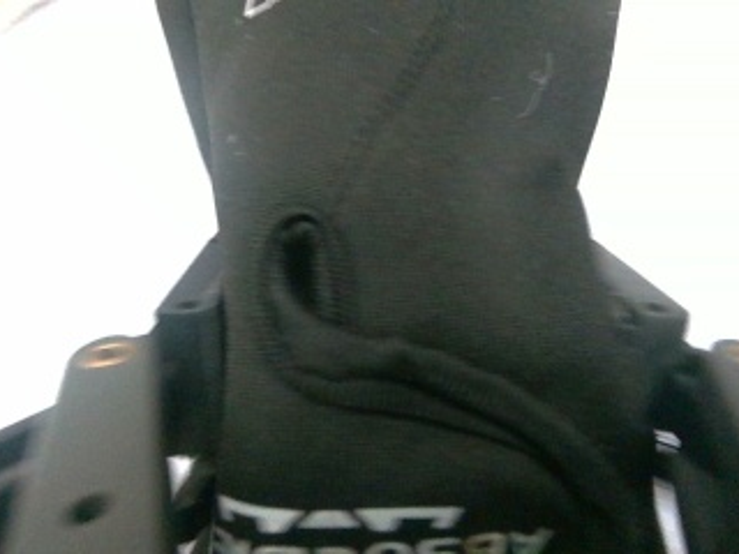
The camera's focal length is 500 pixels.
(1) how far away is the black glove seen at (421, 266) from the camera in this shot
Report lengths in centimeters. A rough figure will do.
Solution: 7 cm.
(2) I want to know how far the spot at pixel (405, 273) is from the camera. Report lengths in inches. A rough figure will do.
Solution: 3 in.
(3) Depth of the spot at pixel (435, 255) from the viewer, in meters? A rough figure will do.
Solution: 0.07 m.
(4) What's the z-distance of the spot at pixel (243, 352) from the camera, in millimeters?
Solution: 70 mm.
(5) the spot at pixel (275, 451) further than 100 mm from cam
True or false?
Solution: False.
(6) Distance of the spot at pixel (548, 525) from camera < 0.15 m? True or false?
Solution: True.
